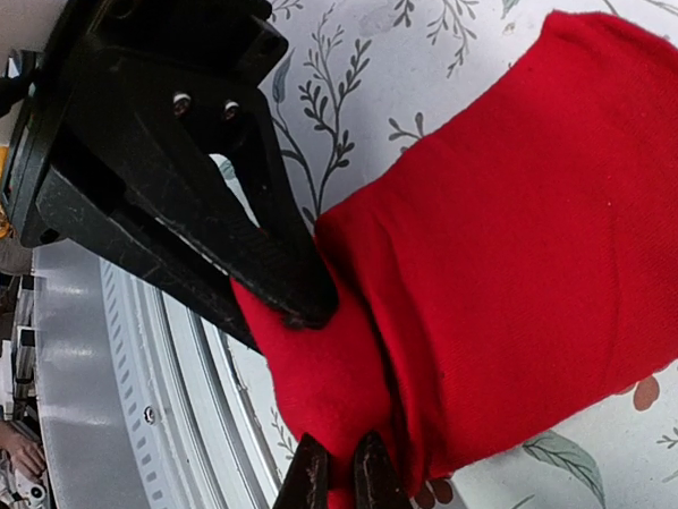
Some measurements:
In camera coordinates, point column 107, row 400 has a depth of 236 millimetres.
Point column 285, row 386 and point column 56, row 458 are 516 millimetres apart.
The vector from point column 123, row 405 to point column 388, row 206 has a length of 222 millimetres.
Measured from the camera, point column 123, row 405 is 216 millimetres away.
The segment joining point column 77, row 93 and point column 601, row 59 has a length of 124 millimetres.
Relative to the camera, point column 601, row 59 sits at a depth of 72 millimetres.
